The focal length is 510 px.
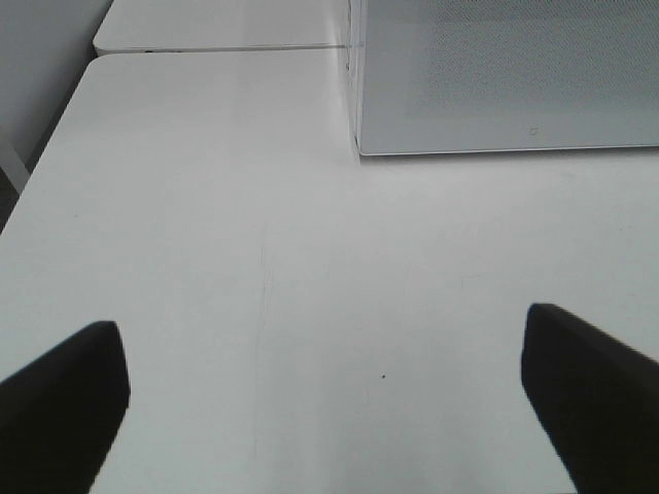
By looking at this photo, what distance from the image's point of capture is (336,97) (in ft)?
2.044

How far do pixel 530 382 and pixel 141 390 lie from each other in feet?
1.091

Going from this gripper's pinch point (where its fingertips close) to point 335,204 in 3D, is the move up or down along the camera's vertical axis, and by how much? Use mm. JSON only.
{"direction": "up", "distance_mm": 52}

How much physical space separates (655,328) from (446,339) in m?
0.165

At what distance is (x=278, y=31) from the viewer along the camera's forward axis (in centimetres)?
73.3

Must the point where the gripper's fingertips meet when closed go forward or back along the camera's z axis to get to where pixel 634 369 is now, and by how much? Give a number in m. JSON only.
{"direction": "back", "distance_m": 0.033}

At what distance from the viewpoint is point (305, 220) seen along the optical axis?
0.490m

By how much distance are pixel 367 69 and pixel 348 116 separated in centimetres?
14.4

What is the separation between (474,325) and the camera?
41.0 centimetres

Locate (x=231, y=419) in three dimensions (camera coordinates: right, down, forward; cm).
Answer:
(-6.9, 13.9, 36.5)

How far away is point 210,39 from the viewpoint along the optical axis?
72.1cm

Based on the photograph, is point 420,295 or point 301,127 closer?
point 420,295

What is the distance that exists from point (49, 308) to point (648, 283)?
19.86 inches

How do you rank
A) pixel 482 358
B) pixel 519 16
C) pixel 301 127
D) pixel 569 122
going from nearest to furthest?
pixel 482 358, pixel 519 16, pixel 569 122, pixel 301 127

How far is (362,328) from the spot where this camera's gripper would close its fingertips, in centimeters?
29.6

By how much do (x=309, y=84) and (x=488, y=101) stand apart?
243mm

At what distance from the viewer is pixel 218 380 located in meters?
0.385

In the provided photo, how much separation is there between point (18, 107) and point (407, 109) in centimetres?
43.5

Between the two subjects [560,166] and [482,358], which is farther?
[560,166]

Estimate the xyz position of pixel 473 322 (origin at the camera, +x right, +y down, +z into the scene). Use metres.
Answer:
(0.118, 0.079, 0.412)

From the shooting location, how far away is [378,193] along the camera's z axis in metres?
0.512

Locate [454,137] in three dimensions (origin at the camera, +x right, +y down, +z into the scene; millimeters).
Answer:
(129, -89, 517)

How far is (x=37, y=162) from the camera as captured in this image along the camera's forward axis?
1.824 ft

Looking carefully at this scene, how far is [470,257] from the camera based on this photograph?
1.494ft

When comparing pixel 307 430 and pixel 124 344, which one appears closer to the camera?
pixel 307 430

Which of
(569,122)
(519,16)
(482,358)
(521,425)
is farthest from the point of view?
(569,122)

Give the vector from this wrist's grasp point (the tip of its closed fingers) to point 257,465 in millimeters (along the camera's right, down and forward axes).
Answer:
(-47, 130, 223)
